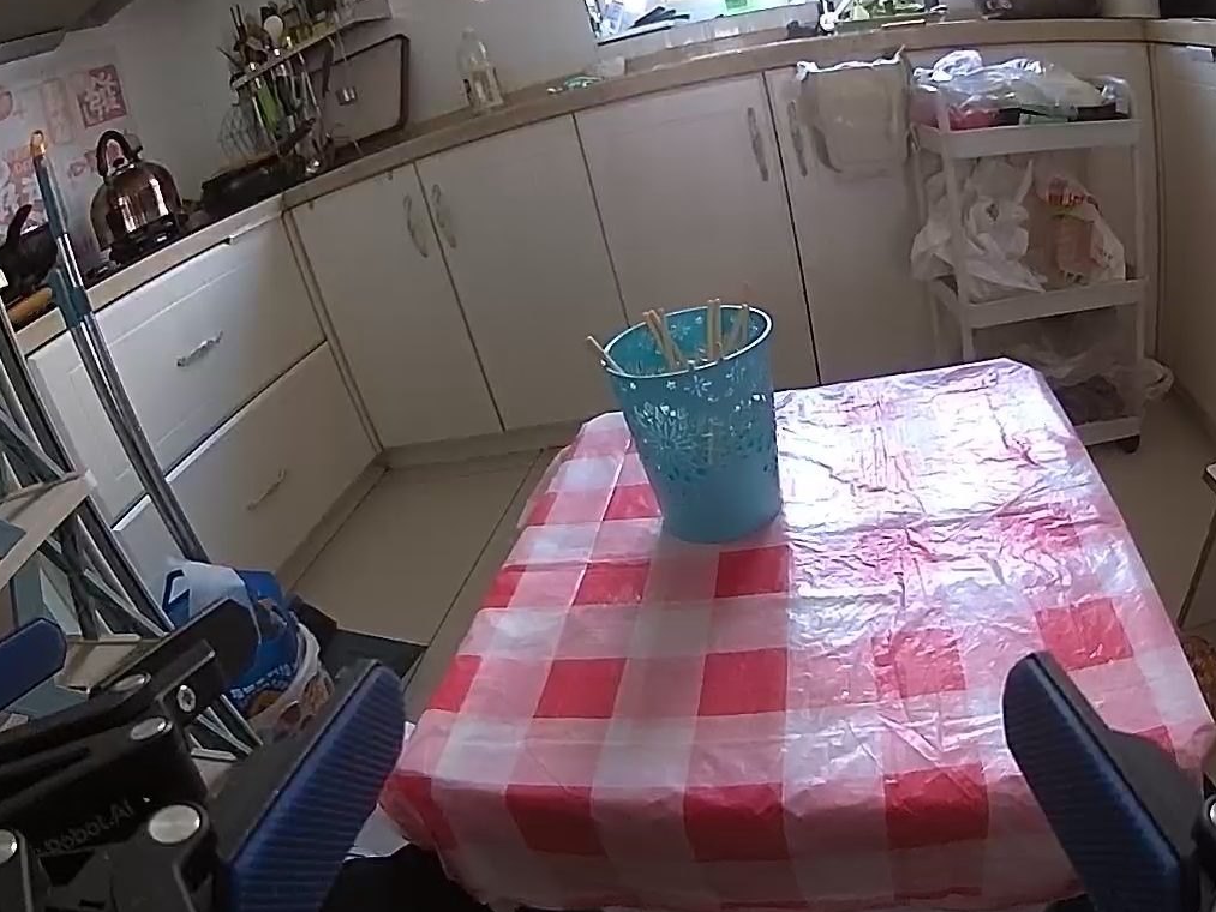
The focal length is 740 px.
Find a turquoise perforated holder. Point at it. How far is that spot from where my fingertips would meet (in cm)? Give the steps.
Where the fingertips would meet: pixel (710, 663), depth ≈ 12.9 cm
Turquoise perforated holder: pixel (704, 427), depth ≈ 53.3 cm
Ahead = object depth - fingertip depth = 53.3 - 12.9 = 40.4 cm
Right of the fingertips ≈ -0.2 cm
Down from the fingertips ≈ -6.0 cm
Distance = √(ahead² + right² + down²) = √(40.4² + (-0.2)² + (-6.0)²) = 40.8 cm
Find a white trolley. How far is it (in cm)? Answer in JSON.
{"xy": [1037, 235], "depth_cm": 115.5}
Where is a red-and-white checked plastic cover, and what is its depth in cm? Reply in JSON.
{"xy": [797, 667], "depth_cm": 45.8}
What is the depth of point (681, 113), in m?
1.278
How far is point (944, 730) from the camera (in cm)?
38.5
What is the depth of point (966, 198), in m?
1.062
